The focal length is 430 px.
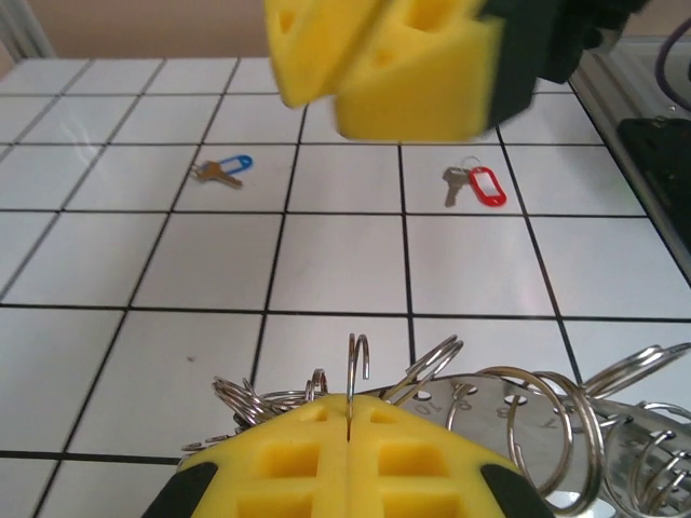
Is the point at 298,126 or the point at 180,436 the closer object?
the point at 180,436

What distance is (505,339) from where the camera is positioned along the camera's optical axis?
278mm

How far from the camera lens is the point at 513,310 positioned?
292 mm

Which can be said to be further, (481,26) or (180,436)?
(180,436)

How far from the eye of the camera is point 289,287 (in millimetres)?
311

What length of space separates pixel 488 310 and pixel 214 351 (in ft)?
0.612

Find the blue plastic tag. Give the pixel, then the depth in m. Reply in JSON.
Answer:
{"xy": [225, 169], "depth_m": 0.402}

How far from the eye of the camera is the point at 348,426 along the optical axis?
7.6 cm

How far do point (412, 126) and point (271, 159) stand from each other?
0.324m

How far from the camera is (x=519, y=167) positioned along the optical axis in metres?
0.392

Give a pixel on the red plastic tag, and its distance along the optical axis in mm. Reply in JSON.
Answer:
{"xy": [475, 186], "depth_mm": 374}

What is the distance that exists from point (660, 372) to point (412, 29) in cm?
27.1

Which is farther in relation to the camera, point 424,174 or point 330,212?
point 424,174

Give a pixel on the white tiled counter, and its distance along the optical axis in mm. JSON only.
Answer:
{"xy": [324, 259], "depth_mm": 327}

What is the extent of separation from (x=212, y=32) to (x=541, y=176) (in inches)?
18.74

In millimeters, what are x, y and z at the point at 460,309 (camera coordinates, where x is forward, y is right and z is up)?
(294, 81, -33)

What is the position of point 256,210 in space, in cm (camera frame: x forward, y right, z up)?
(36.6, -7.4, 4.3)

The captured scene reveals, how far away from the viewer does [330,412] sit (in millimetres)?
82

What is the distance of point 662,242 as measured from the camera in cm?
32.8

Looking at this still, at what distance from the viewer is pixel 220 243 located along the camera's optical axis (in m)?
0.342
